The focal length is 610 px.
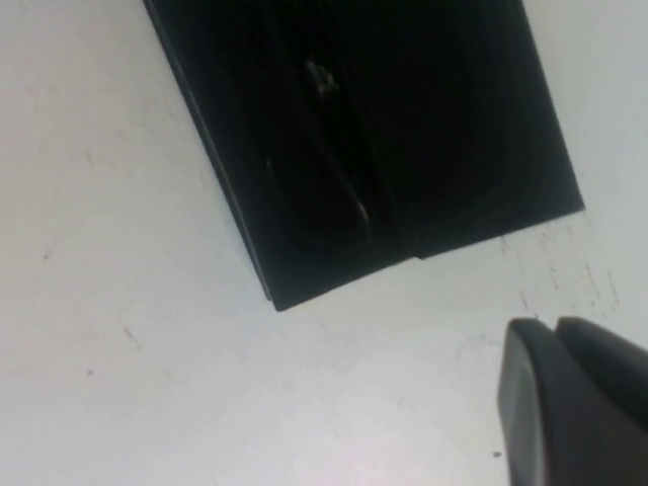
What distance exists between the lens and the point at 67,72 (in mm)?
254

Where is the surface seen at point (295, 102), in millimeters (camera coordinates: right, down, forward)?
(-8, -59, 246)

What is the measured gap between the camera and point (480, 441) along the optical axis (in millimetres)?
303

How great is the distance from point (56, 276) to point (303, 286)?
0.349 ft

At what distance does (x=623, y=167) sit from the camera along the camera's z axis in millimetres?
302

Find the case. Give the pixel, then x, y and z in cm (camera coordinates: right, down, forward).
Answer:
[456, 122], at (5.5, -5.0, 24.0)

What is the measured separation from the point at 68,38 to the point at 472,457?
0.871 feet

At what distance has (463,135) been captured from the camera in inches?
9.47

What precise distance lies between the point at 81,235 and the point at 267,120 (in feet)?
0.310

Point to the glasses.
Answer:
(329, 177)

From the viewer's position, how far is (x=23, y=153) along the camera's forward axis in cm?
25.5

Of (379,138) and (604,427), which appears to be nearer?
(604,427)

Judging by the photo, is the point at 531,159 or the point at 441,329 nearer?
the point at 531,159

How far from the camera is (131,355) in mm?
272

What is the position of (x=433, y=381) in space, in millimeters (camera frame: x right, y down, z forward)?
(57, 64, 296)

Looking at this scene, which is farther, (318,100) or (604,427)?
(318,100)

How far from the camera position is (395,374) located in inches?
11.50

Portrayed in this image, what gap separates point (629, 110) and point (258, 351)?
213 millimetres

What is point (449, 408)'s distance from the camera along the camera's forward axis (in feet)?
0.978
